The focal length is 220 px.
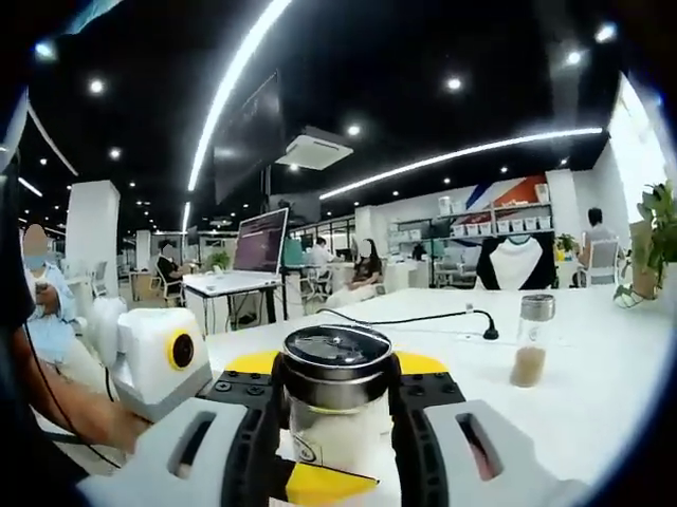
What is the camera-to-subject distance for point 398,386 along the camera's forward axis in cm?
7.4

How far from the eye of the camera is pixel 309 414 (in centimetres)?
8.5

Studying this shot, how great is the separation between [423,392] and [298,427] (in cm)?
6.6

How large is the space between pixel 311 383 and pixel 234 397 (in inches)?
1.37

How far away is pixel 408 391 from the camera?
6.8 cm

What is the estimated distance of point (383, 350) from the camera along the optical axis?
0.307ft

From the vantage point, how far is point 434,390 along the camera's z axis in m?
0.066

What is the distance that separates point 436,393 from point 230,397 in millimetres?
74

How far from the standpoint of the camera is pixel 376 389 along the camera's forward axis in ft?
0.282

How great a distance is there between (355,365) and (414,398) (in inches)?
1.11

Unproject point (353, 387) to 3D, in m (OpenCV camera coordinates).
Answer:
(0.007, 0.057, 0.083)

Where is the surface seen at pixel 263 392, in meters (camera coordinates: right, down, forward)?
(-0.027, 0.051, 0.068)

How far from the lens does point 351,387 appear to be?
0.082 m

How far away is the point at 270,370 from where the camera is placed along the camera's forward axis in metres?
0.082

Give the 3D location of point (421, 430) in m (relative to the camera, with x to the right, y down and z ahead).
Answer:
(0.026, 0.053, 0.048)

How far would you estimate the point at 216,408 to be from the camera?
0.052 meters
